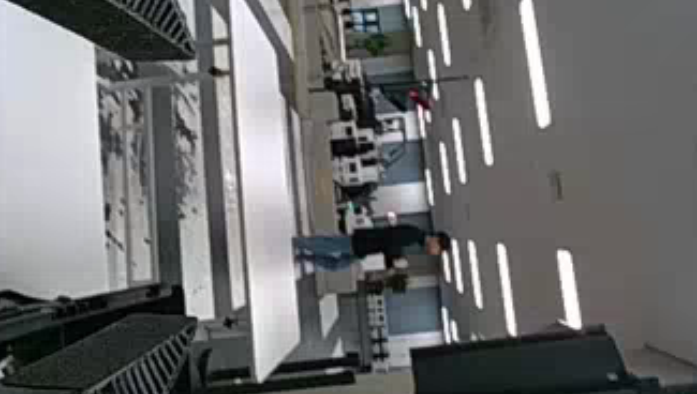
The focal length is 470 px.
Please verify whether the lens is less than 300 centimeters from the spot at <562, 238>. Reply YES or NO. NO
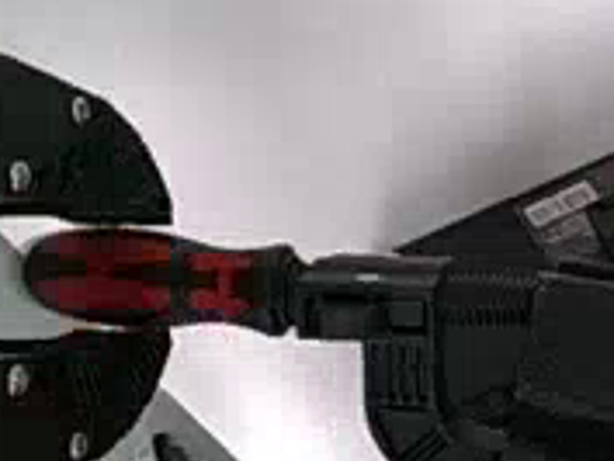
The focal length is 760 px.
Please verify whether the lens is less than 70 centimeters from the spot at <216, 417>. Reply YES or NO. YES
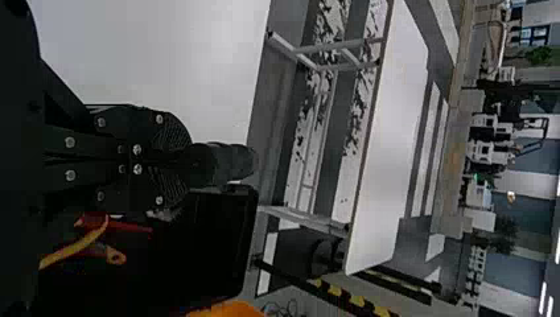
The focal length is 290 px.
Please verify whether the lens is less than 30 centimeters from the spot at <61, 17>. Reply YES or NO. NO
